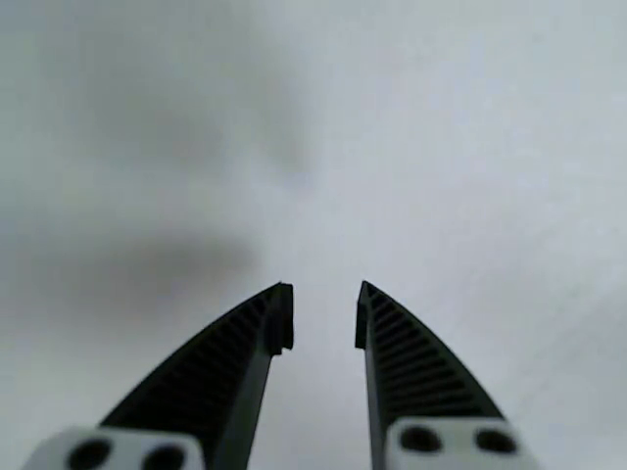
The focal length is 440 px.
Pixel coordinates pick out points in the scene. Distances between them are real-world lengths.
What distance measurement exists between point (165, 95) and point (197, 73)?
1.3cm

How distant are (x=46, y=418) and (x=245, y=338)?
0.138 meters

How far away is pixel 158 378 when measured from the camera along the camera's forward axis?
0.092m

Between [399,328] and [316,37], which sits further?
[316,37]

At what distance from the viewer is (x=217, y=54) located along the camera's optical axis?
146 mm

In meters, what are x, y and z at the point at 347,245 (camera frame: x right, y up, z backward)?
(0.012, -0.004, -0.162)

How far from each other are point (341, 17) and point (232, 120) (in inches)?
1.91

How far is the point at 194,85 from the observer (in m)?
0.149

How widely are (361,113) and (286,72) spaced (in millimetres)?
28

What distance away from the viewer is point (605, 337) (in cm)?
16.7

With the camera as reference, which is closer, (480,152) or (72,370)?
(480,152)

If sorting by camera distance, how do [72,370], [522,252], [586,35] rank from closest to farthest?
[586,35]
[522,252]
[72,370]

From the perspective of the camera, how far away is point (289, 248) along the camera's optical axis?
16.3 cm

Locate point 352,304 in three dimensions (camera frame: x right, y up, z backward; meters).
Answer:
(0.015, -0.026, -0.169)

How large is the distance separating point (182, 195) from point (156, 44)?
1.98 inches

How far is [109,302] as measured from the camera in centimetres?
17.3

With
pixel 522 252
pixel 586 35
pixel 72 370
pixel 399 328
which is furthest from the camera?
pixel 72 370

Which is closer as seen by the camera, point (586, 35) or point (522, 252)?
point (586, 35)

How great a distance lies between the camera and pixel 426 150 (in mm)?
151

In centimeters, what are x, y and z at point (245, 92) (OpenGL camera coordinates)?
(-2.3, 4.8, -14.9)

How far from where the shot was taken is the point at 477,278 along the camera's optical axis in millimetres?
163

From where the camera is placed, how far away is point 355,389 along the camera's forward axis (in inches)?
7.07

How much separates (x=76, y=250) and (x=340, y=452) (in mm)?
134
